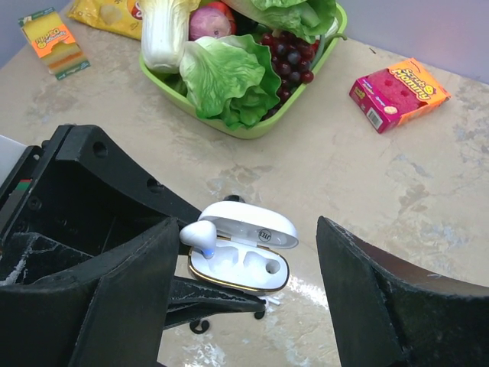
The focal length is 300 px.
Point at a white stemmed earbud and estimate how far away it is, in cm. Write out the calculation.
Pixel: (199, 235)
Endpoints: (187, 225), (215, 244)
Size in pixels = √((215 - 187)² + (244 - 225)²) = 34 px
True size ≈ 1.7 cm
Distance from the camera = focal length · true size / size in pixels = 300 · 1.7 / 34 = 15.0 cm
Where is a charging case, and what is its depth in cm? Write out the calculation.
Pixel: (243, 264)
Endpoints: (232, 287), (254, 206)
Size in pixels = √((254 - 232)² + (287 - 206)²) = 84 px
True size ≈ 4.2 cm
Distance from the camera = focal length · true size / size in pixels = 300 · 4.2 / 84 = 15.0 cm
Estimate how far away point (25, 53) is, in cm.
60.7
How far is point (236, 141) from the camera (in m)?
0.539
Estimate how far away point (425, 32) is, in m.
0.581
